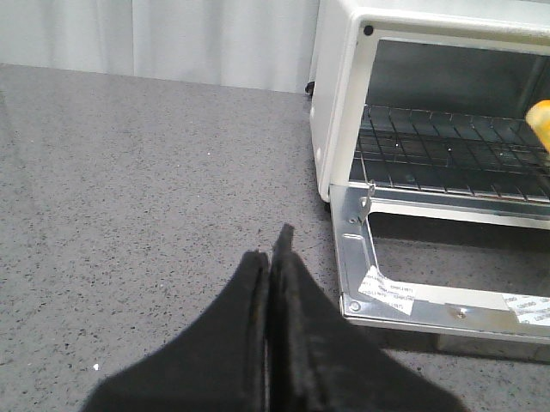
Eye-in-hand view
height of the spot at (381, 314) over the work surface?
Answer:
35 mm.
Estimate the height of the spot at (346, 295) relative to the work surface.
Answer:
36 mm.
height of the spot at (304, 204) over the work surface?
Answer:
0 mm.
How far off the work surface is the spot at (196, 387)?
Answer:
197 mm.
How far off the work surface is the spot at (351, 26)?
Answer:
190 mm.
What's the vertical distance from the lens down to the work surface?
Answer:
251 mm.
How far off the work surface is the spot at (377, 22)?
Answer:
195 mm.
